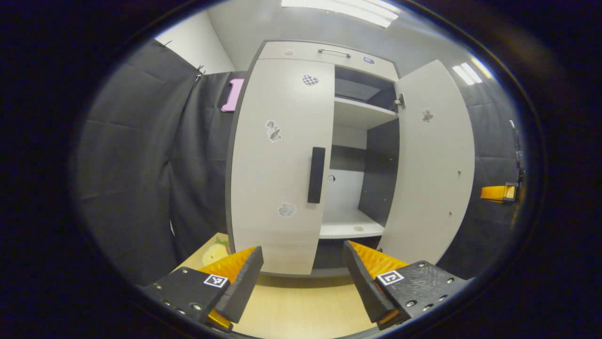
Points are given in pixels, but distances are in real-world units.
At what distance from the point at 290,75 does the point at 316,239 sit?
0.609m

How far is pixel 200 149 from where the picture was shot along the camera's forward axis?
35.71 inches

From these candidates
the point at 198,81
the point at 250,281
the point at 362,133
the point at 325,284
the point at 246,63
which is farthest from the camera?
the point at 246,63

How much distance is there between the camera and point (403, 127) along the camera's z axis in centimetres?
40.4

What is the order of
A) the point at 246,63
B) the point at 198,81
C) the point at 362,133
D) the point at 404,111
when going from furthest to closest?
the point at 246,63 → the point at 198,81 → the point at 362,133 → the point at 404,111

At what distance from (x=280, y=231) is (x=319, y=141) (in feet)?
1.095

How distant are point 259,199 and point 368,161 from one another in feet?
1.869

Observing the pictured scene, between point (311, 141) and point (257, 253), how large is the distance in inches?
13.85

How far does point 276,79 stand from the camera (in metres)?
0.387

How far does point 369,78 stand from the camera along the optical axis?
1.394ft

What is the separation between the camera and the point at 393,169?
48.1 cm

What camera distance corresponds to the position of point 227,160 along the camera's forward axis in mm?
403

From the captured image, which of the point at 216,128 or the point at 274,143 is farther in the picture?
the point at 216,128

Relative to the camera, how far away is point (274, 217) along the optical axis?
1.404 ft

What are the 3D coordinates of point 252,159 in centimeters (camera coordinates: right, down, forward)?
(-13.3, -4.0, 40.7)

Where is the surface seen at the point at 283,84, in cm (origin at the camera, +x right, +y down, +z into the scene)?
(-4.8, -30.4, 39.0)

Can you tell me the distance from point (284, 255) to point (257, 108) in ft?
1.790

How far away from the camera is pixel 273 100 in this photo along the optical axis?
1.291 ft

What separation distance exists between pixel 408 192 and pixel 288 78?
21.85 inches

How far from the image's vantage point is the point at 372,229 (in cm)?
50.0

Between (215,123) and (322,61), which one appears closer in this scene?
(322,61)

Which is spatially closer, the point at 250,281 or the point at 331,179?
the point at 250,281

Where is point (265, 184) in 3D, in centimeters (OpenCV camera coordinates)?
(-9.5, 4.2, 41.7)
